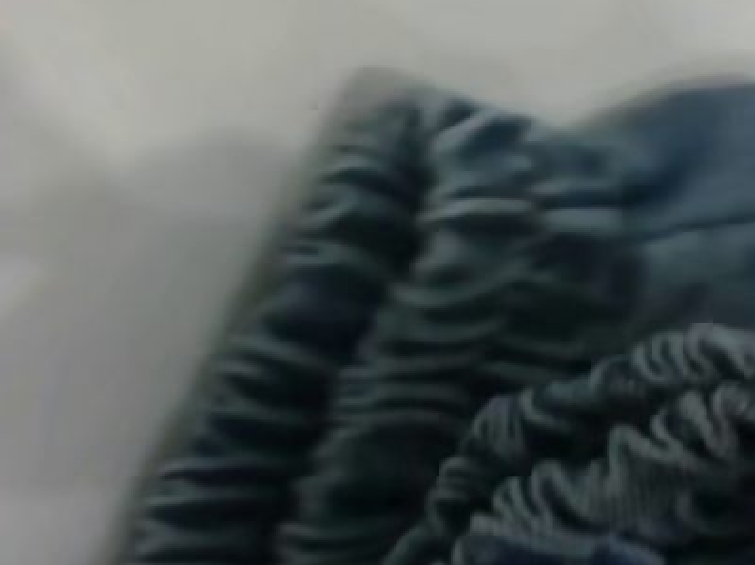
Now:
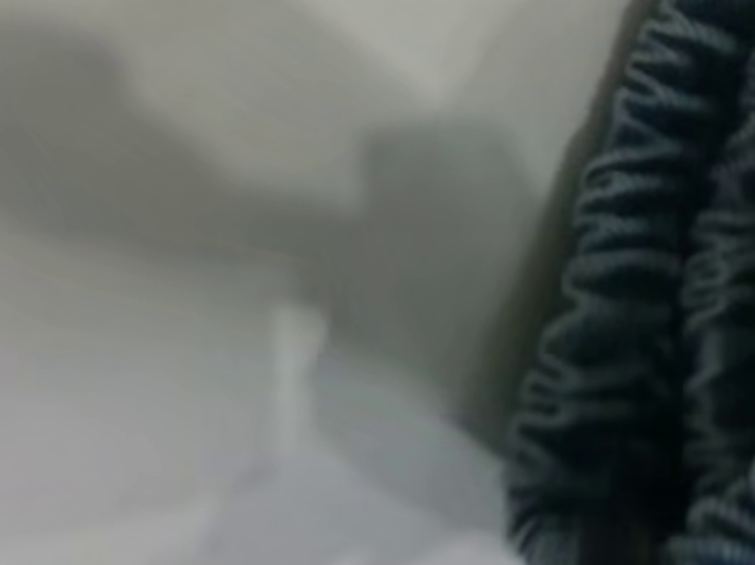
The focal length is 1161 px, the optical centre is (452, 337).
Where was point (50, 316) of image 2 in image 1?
out of view
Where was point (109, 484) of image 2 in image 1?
out of view
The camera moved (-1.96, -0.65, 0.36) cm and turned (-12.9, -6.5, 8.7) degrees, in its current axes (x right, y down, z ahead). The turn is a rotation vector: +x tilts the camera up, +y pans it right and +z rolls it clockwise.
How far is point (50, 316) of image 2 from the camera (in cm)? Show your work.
Match in image 1: out of view, so can't triangulate
Depth by eye ~ 11.8 cm
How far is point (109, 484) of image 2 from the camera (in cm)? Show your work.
Match in image 1: out of view, so can't triangulate
Depth by eye ~ 12.8 cm
